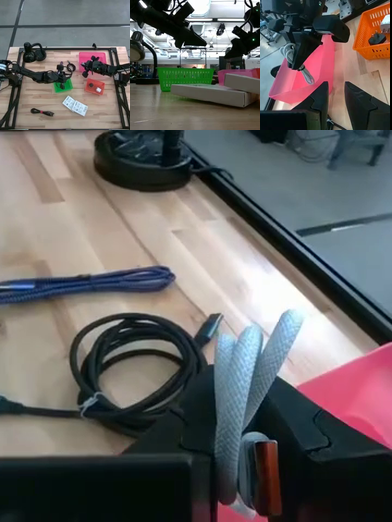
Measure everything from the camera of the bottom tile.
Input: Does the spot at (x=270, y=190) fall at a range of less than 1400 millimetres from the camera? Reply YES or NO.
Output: NO
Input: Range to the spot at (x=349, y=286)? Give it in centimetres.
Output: 33.3 centimetres
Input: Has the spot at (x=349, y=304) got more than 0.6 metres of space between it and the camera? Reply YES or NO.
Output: NO
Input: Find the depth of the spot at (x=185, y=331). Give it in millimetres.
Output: 257 millimetres
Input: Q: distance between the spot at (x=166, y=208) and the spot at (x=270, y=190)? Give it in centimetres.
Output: 223.9 centimetres
